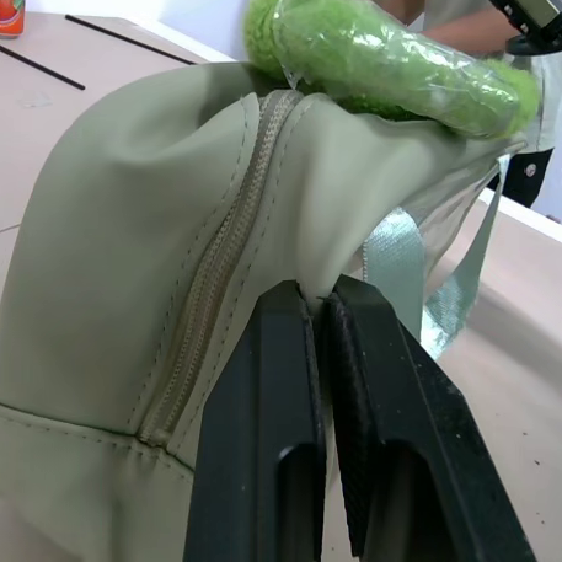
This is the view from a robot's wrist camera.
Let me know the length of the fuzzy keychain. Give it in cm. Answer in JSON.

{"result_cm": 7.6}

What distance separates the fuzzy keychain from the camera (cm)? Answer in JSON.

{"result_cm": 11.0}

